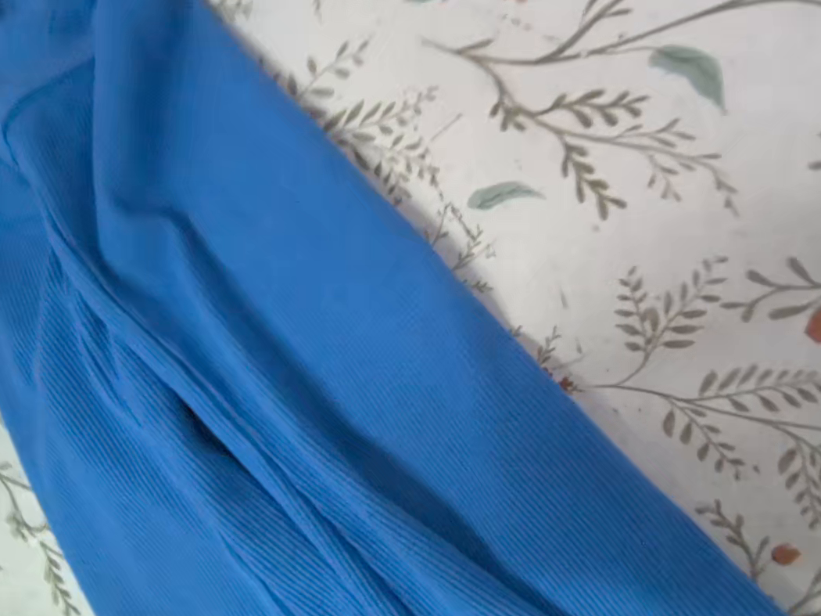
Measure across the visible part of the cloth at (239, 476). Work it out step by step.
True span ≈ 17.7 cm
Edge pixels: (94, 609), (456, 279)
Span in the image = √((456 − 94)² + (609 − 279)²) = 490 px
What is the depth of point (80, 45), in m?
0.202
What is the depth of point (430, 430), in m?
0.165
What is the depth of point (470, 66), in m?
0.173
